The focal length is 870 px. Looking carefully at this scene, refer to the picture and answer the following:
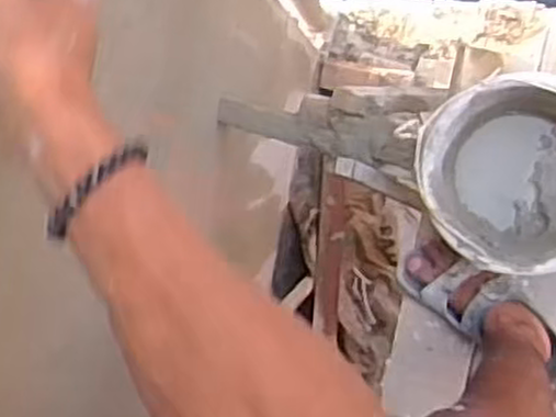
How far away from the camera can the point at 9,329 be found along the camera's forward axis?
25.49 inches

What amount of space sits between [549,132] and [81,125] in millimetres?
922

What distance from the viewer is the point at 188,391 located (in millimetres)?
386

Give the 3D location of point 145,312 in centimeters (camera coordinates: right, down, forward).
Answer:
(-6.0, 4.7, 39.4)

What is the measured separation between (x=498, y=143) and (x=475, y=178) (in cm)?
6.9

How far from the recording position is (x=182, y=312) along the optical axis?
0.38 m

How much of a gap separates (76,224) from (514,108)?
842mm

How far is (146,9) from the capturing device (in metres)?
0.86

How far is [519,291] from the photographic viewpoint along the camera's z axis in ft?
3.96

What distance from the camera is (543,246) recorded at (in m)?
1.19

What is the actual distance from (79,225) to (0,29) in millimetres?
99

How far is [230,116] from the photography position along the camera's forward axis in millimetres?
1405

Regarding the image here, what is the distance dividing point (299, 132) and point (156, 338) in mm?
988

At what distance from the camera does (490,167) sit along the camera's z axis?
4.271 feet

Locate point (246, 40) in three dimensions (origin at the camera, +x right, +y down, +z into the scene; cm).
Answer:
(-5.5, -30.1, 156.2)

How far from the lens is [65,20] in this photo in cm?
42.9

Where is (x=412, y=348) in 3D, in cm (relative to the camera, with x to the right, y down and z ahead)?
(20.0, 20.6, 126.9)
